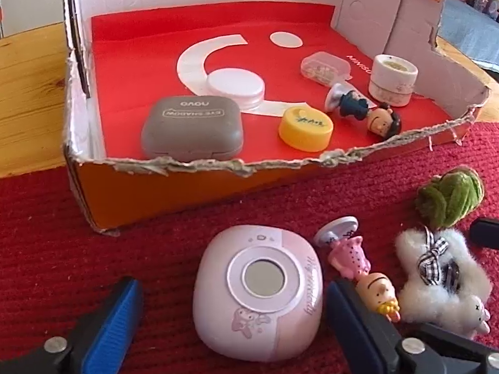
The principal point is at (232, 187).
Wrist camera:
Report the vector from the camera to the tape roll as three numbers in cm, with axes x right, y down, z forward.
[11.6, -9.0, 20.2]
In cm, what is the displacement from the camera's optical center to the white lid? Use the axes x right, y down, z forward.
[0.0, -7.1, 19.4]
